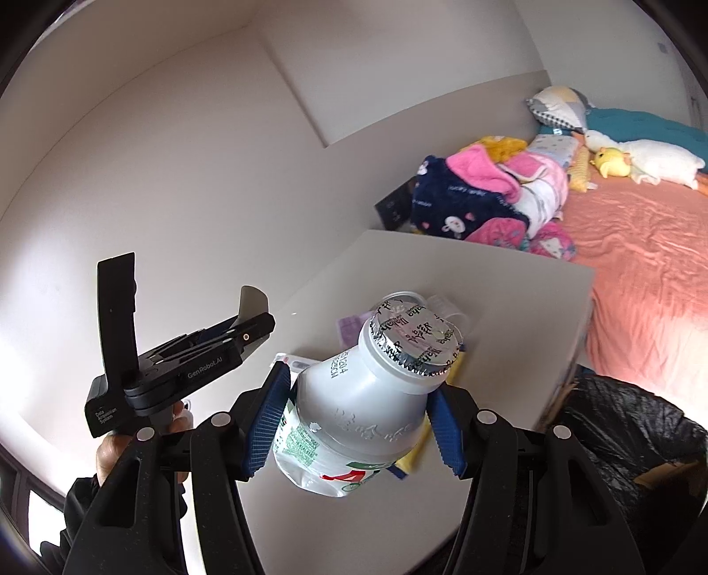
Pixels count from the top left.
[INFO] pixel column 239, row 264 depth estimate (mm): 482
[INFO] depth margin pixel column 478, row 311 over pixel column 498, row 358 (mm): 59
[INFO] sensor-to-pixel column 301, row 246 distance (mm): 548
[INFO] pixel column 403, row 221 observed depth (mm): 681
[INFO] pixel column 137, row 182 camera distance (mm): 319
